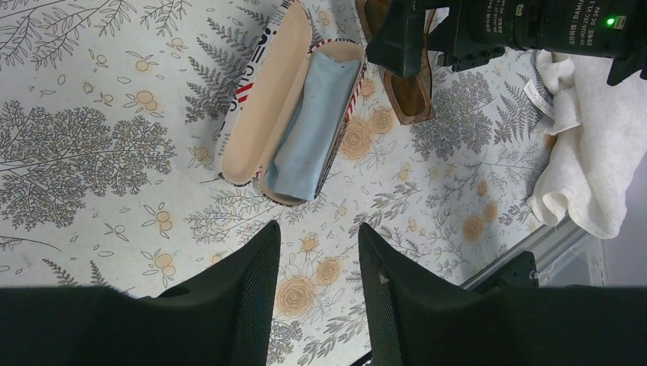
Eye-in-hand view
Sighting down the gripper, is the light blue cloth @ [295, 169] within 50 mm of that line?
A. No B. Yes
A
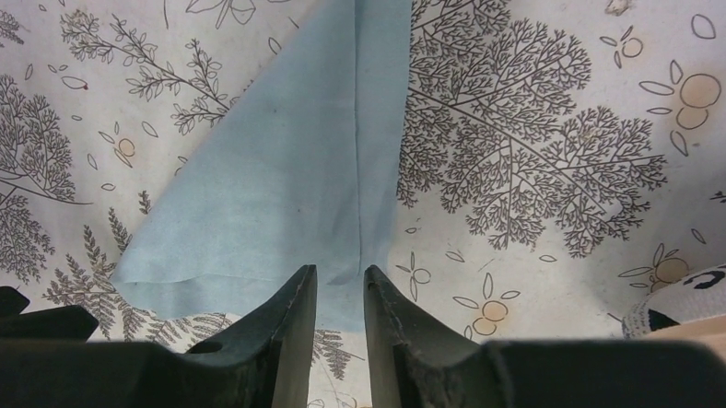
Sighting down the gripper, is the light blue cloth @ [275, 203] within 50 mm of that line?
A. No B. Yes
B
